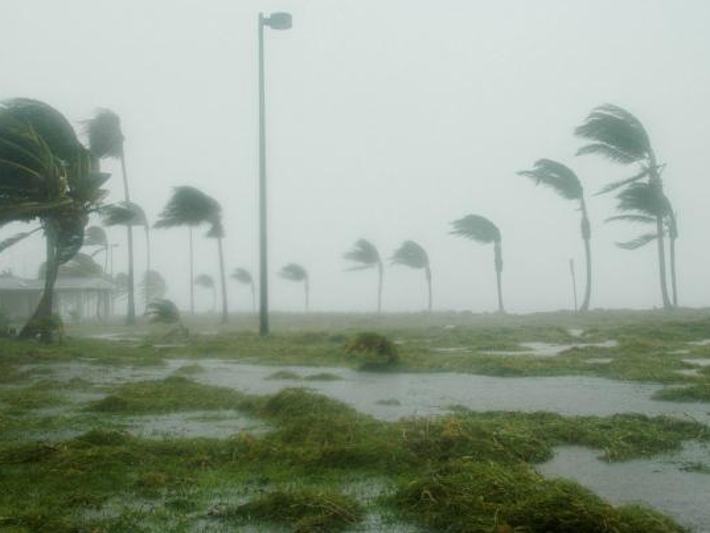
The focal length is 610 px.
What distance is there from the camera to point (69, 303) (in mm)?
56315

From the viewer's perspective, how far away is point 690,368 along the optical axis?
9974 millimetres

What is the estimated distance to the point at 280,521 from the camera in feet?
11.0

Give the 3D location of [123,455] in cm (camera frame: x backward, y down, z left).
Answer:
(-454, 143, 176)

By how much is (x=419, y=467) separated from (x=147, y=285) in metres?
73.0

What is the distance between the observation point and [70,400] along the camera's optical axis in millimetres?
7551

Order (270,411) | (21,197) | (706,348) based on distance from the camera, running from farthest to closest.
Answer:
(21,197) → (706,348) → (270,411)

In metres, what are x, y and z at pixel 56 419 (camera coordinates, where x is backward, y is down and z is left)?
(-6.15, 1.59, 3.09)

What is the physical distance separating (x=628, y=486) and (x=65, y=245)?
16515 mm

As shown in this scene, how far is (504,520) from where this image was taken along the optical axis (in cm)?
314

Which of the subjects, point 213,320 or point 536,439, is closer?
point 536,439

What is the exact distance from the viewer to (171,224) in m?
35.7

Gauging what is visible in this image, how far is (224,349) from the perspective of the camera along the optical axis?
1513 centimetres

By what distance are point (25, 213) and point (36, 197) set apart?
36.7 inches

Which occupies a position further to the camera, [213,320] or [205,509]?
[213,320]

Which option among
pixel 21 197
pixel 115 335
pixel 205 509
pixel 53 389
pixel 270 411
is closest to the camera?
pixel 205 509

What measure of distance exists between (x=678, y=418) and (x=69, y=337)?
705 inches

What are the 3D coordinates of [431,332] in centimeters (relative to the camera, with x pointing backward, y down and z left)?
(-2086, 225, -259)

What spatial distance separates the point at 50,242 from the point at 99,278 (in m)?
35.4

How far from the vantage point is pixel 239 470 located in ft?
14.4

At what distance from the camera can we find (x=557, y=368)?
10.0 metres

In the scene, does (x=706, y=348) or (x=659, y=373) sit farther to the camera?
(x=706, y=348)

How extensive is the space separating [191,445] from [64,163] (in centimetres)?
1433
